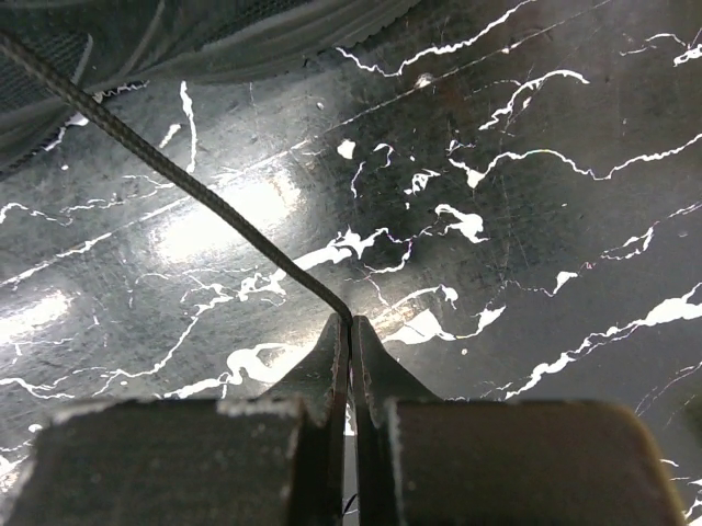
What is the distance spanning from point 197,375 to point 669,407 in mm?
217

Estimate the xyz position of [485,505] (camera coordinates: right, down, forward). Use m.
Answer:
(0.009, 0.017, 0.030)

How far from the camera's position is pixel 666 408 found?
0.650 feet

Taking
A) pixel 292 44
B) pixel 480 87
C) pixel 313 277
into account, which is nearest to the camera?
pixel 292 44

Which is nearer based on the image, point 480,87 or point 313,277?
point 480,87

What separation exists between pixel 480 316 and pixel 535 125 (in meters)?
0.08

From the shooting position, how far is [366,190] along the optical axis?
0.537ft

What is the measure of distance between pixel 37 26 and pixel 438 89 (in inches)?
4.54

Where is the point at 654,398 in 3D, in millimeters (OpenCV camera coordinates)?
(138, 61, 197)

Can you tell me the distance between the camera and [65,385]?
19.2cm

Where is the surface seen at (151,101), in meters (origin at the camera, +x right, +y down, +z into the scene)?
(-0.073, -0.060, 0.153)

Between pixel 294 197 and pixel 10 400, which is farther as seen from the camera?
pixel 10 400

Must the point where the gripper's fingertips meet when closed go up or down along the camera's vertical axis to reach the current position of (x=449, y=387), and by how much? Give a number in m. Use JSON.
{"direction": "down", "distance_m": 0.035}

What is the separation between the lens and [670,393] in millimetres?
196

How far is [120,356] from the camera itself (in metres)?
0.19

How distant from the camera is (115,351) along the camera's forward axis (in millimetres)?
186

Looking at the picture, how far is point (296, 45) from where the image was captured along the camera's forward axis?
0.13 metres

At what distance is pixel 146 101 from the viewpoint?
0.500 feet

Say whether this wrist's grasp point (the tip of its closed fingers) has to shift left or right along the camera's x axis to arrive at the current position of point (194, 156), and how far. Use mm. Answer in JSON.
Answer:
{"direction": "left", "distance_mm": 58}

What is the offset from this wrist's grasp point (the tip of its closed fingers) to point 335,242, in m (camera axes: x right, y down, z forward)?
(-0.006, -0.029, 0.021)

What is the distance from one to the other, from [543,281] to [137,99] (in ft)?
0.56

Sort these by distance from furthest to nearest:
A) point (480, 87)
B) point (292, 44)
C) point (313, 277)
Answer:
point (313, 277)
point (480, 87)
point (292, 44)

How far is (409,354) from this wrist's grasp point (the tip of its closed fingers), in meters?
0.05

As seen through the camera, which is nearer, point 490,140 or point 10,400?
point 490,140

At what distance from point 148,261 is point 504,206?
0.14 meters

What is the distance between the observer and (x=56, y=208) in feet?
0.54

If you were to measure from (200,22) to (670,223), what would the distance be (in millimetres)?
181
